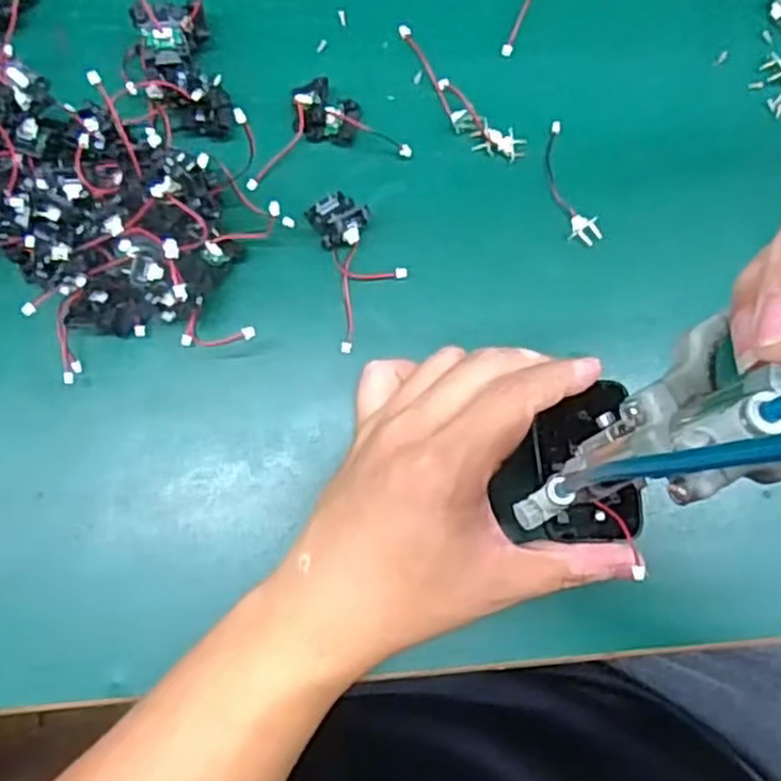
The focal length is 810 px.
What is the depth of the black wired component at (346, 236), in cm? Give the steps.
Edge pixels: (314, 204), (351, 351)
Physical size ≈ 7.2 cm
Size in the image = √((351 - 314)² + (351 - 204)²) = 152 px
Depth = focal length · physical size / size in the image = 810 · 7.2 / 152 = 38.4 cm
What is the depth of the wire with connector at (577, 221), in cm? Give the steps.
Edge pixels: (549, 129), (593, 245)
Physical size ≈ 6.1 cm
Size in the image = √((593 - 549)² + (245 - 129)²) = 124 px
Depth = focal length · physical size / size in the image = 810 · 6.1 / 124 = 39.8 cm
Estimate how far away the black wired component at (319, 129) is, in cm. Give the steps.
Edge pixels: (245, 184), (413, 150)
Physical size ≈ 8.2 cm
Size in the image = √((413 - 245)² + (184 - 150)²) = 171 px
Depth = focal length · physical size / size in the image = 810 · 8.2 / 171 = 38.8 cm
